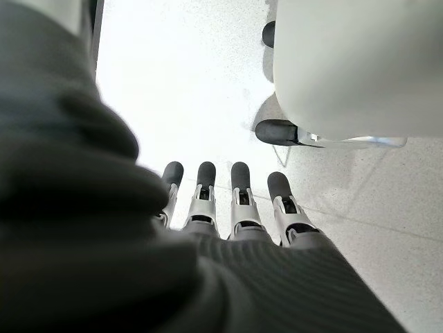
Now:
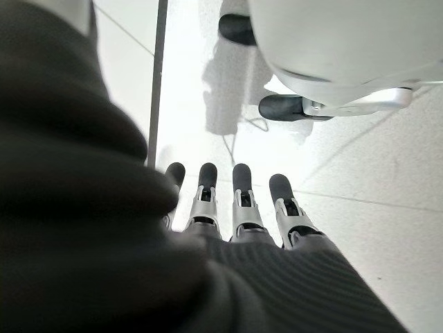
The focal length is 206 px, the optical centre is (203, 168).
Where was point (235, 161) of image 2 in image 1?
[157, 159]
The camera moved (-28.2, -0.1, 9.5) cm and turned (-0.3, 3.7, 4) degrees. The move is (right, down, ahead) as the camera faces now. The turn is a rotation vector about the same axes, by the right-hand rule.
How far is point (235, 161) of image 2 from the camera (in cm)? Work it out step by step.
Same point in image 1: (157, 159)
Lens distortion: small
Corrected for the turn = (157, 159) rotated by (0.3, -3.7, -4) degrees = (142, 162)
Shift in x = 142 - 235 = -93 px
Pixels from centre = 142 - 203 = -61 px
Depth = (focal length × move right - pixels from centre × move ahead) / shift = (206 × (-28.2) - (-61) × 9.5) / (-93) = (-5809.2 - (-579.5)) / (-93) = -5229.7 / (-93) = 56.2 cm
